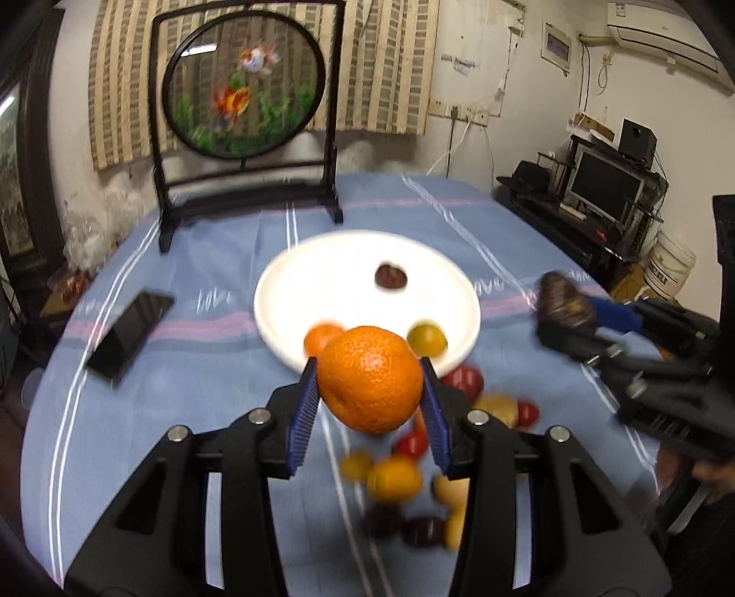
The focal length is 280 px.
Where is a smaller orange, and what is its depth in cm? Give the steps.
Pixel: (320, 334)
Edge pixels: (304, 353), (333, 323)
Span in pixels = √((333 - 304)² + (353 - 323)²) = 42 px
Real span ≈ 3.7 cm
Depth = focal length · real span / span in pixels = 280 · 3.7 / 42 = 24.7 cm
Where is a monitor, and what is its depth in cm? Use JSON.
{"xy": [593, 175], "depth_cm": 105.3}
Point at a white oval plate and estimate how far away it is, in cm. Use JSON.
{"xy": [320, 280], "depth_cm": 36.2}
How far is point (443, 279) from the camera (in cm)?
36.4
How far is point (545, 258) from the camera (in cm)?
46.5
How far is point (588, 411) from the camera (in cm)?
22.1
